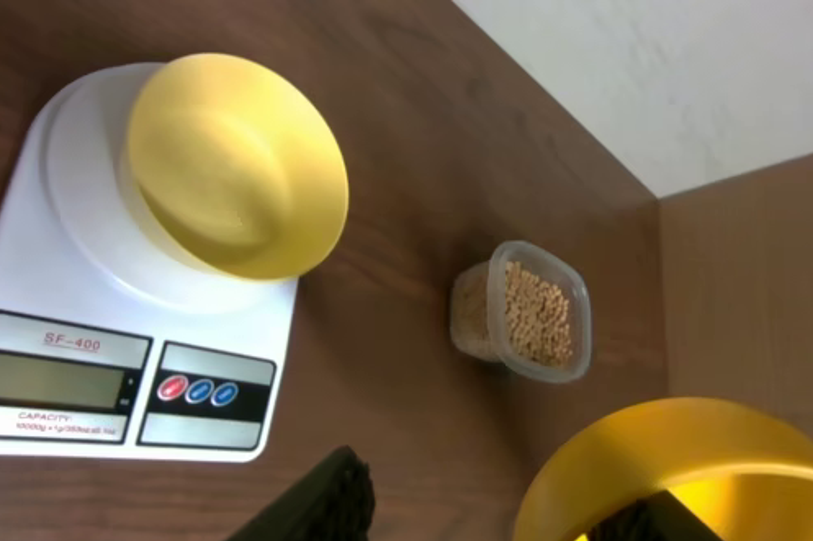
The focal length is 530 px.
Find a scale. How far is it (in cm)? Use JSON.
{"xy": [30, 262], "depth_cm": 24.3}
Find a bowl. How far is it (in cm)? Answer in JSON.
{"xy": [234, 164], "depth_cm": 30.8}
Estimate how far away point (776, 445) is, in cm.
8.6
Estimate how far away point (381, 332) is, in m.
0.43
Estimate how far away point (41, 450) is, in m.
0.24
